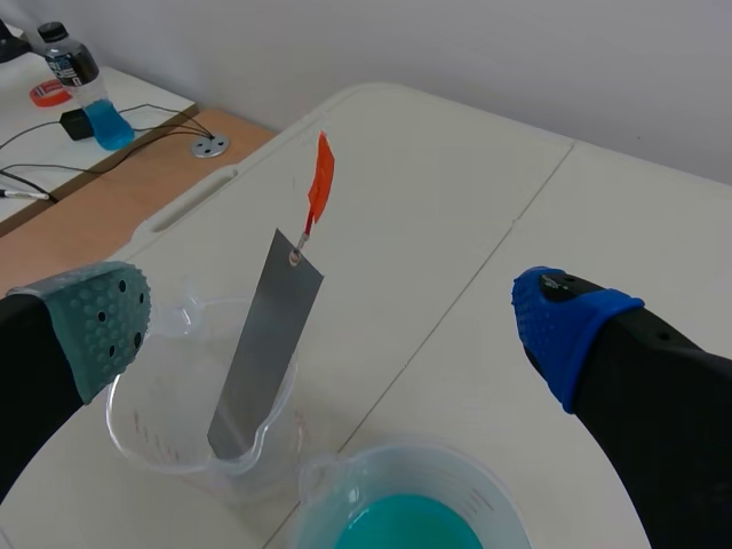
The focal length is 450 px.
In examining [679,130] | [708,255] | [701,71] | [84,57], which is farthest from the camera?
[84,57]

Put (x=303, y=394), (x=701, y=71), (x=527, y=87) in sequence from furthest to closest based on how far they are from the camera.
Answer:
(x=527, y=87)
(x=701, y=71)
(x=303, y=394)

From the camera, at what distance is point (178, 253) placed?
1.296 ft

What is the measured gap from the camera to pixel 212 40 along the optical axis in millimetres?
809

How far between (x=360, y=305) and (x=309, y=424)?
0.100 m

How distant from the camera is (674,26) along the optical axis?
402mm

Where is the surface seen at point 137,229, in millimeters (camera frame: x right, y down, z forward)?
(-225, -41, 427)

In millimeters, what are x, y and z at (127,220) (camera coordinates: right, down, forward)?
(-416, -88, 755)

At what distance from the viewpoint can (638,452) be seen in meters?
0.075

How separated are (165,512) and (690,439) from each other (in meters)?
0.289

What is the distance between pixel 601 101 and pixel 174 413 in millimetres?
508

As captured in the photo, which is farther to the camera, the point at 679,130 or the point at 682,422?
the point at 679,130

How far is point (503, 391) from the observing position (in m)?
0.300

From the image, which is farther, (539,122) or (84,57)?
(84,57)

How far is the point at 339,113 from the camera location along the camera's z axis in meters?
0.515

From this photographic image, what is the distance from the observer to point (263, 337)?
231mm

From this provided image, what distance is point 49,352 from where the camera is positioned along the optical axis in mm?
80

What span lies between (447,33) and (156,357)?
0.490 metres

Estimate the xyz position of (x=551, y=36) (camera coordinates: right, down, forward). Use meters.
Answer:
(0.190, -0.250, 0.469)

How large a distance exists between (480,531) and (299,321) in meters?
0.132

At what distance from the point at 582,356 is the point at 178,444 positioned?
0.248 meters

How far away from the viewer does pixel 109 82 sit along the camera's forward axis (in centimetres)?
105.0
